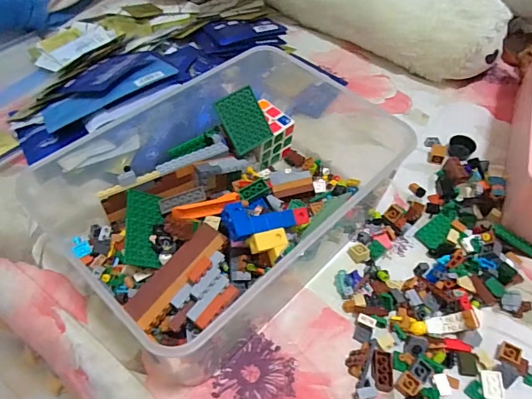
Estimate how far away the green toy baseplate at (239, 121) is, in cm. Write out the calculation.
Edge pixels: (229, 94), (257, 147)
Real size ≈ 6.7 cm
Apparent size = √((257 − 229)² + (147 − 94)²) = 60 px
Focal length ≈ 410 px
Depth = focal length × real size / apparent size = 410 × 6.7 / 60 = 45.8 cm
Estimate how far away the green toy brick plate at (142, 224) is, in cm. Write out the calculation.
Edge pixels: (146, 192), (141, 267)
Real size ≈ 7.4 cm
Apparent size = √((146 − 141)² + (267 − 192)²) = 75 px
Depth = focal length × real size / apparent size = 410 × 7.4 / 75 = 40.5 cm
